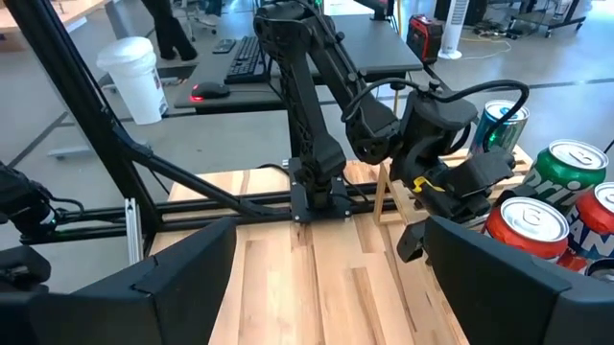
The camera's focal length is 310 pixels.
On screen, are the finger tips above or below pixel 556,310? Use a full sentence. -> In the photo, the finger tips are above pixel 556,310.
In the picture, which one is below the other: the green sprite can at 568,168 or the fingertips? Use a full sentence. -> The fingertips appear below the green sprite can at 568,168 in the picture.
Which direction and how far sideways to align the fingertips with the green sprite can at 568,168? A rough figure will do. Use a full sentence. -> Lining my fingers up with the green sprite can at 568,168 takes a sideways move of 28 cm to the right.
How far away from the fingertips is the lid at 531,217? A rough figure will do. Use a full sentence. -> From the fingertips, the distance to the lid at 531,217 comes to 27 cm.
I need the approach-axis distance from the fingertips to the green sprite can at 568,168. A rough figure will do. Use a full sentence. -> The approach depth from the fingertips to the green sprite can at 568,168 is about 22 cm.
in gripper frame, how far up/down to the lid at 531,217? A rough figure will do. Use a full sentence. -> The up/down move of the end effector in its own frame that lines it up with the lid at 531,217 is 8 cm down.
